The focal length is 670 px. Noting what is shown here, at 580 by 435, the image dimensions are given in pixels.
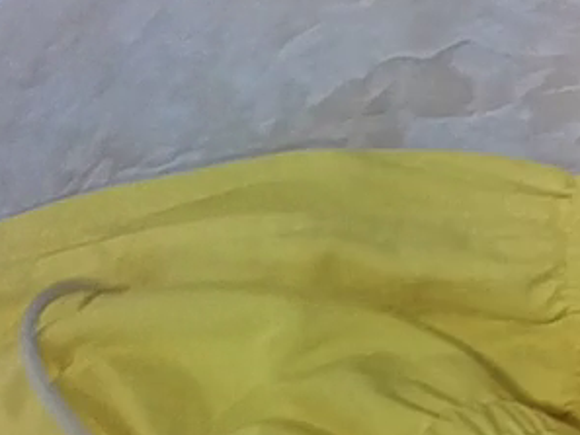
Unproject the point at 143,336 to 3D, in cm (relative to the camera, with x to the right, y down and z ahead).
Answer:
(-4.8, 3.8, 21.1)

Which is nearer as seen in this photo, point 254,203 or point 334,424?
point 334,424

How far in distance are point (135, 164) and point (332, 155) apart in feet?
0.25

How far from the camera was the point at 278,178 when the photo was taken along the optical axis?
223mm

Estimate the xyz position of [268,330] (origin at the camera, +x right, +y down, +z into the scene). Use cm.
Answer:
(-0.7, 3.4, 20.1)

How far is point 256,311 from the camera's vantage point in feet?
0.67

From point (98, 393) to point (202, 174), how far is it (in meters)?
0.08

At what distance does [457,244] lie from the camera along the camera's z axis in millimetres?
197

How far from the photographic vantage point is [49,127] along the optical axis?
10.54 inches

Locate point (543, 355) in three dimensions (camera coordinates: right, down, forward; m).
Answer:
(0.074, 0.040, 0.182)

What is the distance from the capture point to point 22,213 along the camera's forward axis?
25.8cm

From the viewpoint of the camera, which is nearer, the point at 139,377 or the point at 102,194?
the point at 139,377

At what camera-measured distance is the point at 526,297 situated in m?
0.19

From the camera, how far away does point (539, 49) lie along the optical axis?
0.22 meters

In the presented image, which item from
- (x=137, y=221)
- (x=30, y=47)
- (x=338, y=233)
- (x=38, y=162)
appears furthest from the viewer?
(x=30, y=47)

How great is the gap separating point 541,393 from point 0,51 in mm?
272

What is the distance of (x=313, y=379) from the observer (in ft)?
0.63

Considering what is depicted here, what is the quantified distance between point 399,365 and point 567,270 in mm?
58

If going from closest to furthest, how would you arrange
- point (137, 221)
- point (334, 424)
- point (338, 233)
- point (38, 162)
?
point (334, 424) → point (338, 233) → point (137, 221) → point (38, 162)

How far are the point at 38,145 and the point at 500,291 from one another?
0.19 meters

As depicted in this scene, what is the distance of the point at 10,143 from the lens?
27.2cm

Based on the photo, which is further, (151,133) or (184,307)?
(151,133)

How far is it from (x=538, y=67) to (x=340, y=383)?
12.5 centimetres
